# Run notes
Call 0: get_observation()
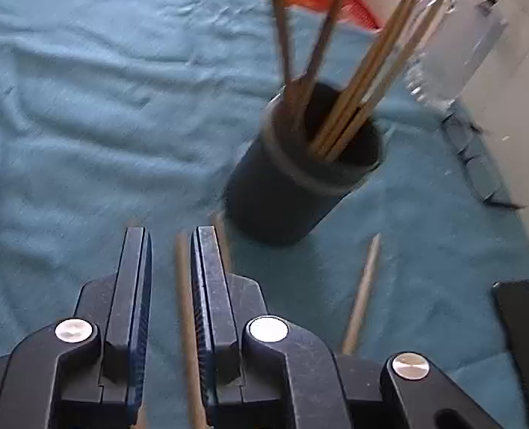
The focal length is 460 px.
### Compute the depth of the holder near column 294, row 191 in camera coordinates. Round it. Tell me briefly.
29 centimetres.

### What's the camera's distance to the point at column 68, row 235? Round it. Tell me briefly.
Close to 28 centimetres.

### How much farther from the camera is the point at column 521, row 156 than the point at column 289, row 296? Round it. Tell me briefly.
About 34 centimetres.

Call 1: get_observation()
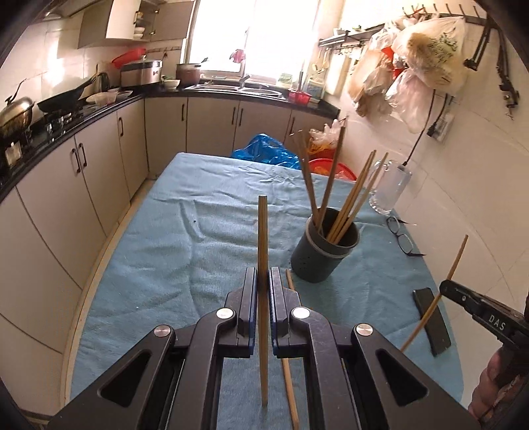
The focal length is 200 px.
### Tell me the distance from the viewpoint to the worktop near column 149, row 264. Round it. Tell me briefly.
Approximately 28 centimetres.

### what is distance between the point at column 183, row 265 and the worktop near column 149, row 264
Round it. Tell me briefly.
Estimated: 6 centimetres.

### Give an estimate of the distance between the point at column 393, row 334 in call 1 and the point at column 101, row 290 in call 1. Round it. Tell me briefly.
Somewhere around 48 centimetres.

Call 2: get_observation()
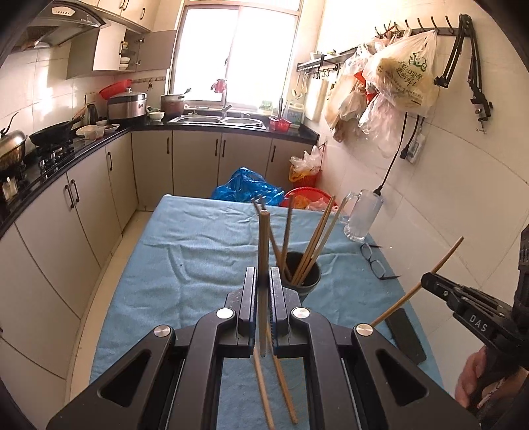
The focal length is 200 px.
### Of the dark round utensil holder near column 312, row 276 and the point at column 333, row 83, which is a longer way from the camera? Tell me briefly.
the point at column 333, row 83

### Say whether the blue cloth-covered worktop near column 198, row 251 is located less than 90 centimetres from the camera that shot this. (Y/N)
Y

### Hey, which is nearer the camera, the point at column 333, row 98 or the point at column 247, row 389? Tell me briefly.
Should be the point at column 247, row 389.

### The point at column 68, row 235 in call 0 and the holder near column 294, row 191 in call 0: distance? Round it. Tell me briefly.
I get 15 centimetres.

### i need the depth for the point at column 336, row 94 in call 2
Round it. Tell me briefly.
About 100 centimetres from the camera.

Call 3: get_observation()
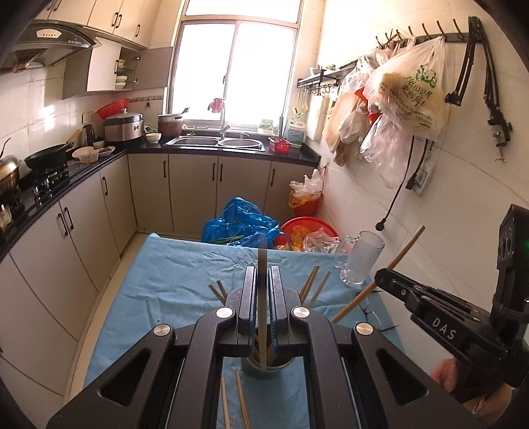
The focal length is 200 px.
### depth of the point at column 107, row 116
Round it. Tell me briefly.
Close to 118 centimetres.

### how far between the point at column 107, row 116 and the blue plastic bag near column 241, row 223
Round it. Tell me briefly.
Roughly 155 centimetres in a straight line.

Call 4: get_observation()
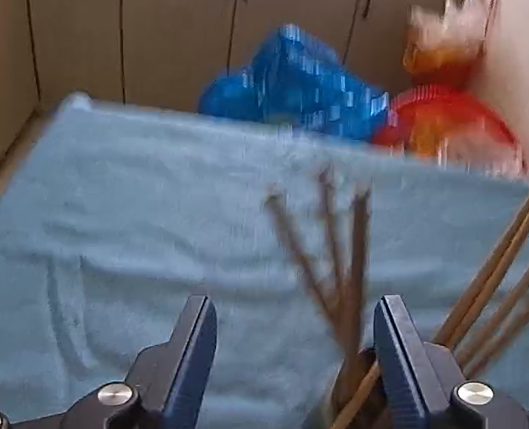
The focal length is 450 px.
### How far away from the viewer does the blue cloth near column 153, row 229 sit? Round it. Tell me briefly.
Maybe 41 centimetres.

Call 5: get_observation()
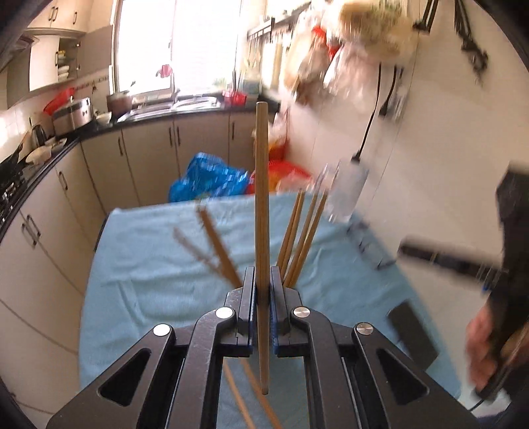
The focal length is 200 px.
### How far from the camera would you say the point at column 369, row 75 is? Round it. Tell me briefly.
47 centimetres.

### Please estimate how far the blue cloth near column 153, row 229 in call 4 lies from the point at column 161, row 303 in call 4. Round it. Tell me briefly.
About 8 centimetres apart.

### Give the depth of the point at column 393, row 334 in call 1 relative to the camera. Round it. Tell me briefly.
Roughly 26 centimetres from the viewpoint.

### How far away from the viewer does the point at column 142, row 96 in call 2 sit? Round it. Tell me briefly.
113 centimetres.

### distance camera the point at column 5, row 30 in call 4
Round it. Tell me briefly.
Depth: 119 centimetres.

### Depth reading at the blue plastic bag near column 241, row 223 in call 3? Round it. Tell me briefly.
Maybe 93 centimetres.

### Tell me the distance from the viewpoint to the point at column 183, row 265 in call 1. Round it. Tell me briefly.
Close to 30 centimetres.

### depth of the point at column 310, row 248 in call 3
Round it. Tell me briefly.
It's roughly 94 centimetres from the lens.

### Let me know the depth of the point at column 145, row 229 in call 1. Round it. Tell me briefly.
About 33 centimetres from the camera.

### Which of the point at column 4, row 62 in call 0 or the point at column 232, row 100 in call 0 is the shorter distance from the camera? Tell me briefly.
The point at column 4, row 62 in call 0 is closer to the camera.

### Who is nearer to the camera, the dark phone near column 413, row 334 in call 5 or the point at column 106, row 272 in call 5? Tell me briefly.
That's the dark phone near column 413, row 334 in call 5.

